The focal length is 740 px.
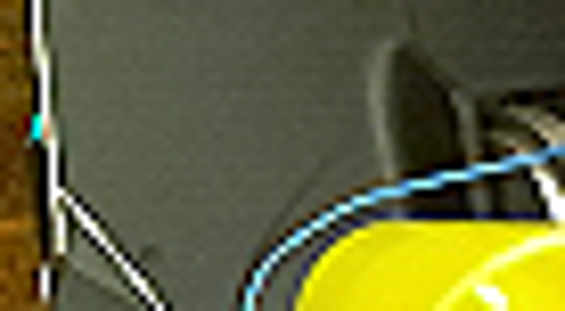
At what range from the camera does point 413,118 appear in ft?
1.47

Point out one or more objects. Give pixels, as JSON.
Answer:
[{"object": "thin blue cable", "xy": [503, 167]}]

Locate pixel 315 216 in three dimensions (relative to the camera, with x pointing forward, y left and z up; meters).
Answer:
(0.431, -0.017, -0.034)

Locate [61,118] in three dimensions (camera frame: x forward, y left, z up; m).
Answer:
(0.408, 0.125, 0.021)

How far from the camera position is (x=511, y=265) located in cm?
16.7

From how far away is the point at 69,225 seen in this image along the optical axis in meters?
0.41

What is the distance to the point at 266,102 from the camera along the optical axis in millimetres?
435

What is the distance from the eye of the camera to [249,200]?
16.73 inches

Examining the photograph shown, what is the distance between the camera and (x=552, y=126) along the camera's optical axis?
39.1 cm

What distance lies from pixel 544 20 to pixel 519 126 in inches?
6.16

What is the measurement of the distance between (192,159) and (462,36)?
208mm

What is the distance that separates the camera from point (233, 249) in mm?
419

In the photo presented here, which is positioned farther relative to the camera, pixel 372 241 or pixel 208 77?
pixel 208 77

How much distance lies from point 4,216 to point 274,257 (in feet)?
1.21

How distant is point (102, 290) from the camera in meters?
0.41

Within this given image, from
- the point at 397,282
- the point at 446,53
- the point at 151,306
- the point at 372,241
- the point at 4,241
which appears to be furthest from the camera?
the point at 4,241

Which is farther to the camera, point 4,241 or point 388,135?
point 4,241
